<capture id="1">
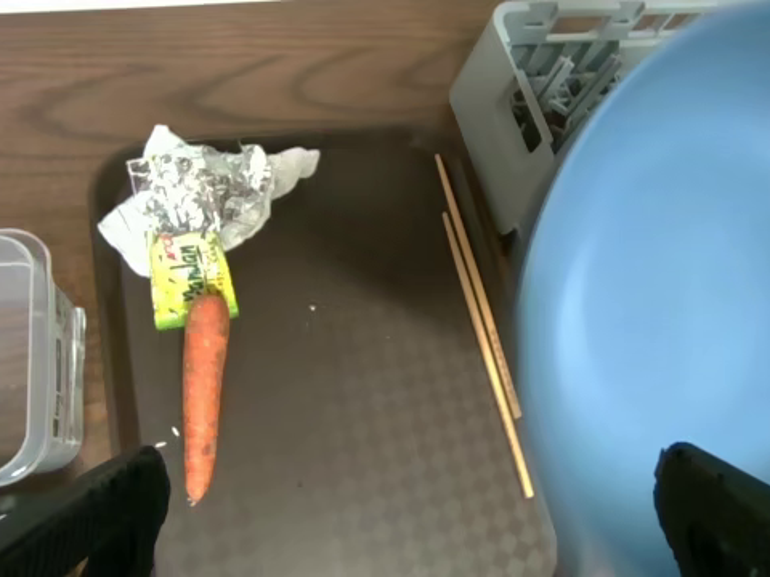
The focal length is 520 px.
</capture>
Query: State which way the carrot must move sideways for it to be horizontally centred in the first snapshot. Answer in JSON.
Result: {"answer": "right"}
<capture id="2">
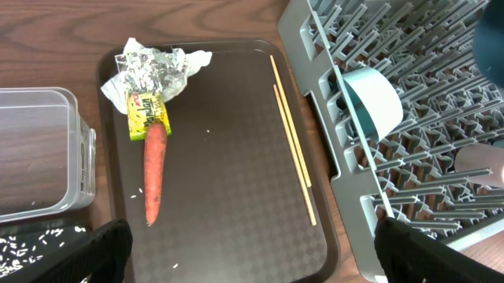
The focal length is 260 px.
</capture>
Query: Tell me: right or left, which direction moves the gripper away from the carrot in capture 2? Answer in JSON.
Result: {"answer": "right"}
